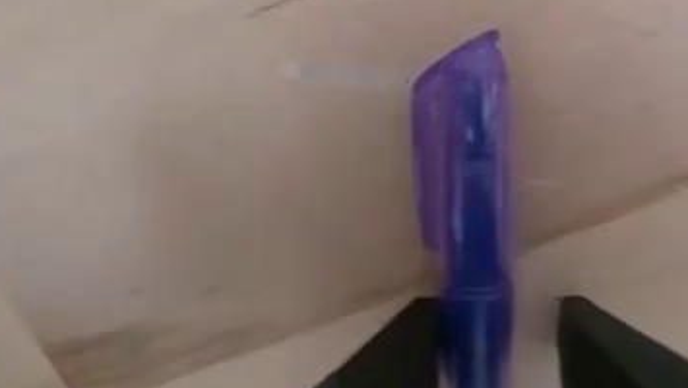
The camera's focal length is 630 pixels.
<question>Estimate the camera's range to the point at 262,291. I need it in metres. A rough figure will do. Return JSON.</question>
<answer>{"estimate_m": 0.11}</answer>
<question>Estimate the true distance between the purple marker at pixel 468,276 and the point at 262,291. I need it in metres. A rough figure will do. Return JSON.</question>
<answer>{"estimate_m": 0.04}</answer>
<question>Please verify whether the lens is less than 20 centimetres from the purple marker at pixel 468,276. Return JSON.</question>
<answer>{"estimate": true}</answer>
